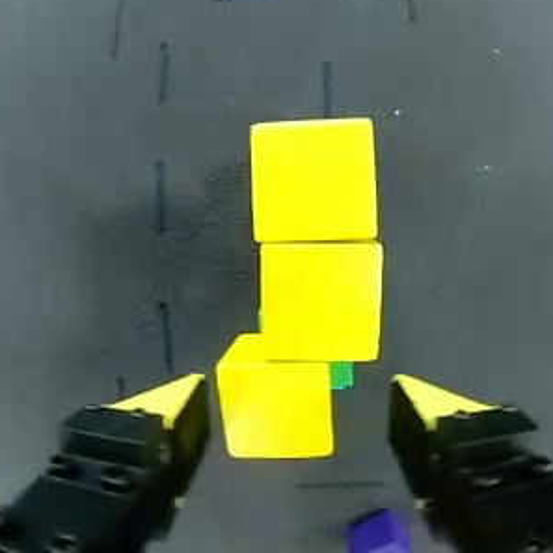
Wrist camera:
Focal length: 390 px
If the arm drove the camera straight at either of the solid yellow cube at pixel (313, 192) or the purple cube at pixel (380, 540) at the same speed, which would leave more time to stop before impact? Answer: the purple cube
If a background remover erased everything farther away than the nearer of the solid yellow cube at pixel (313, 192) and the purple cube at pixel (380, 540), would the solid yellow cube at pixel (313, 192) be erased? Answer: no
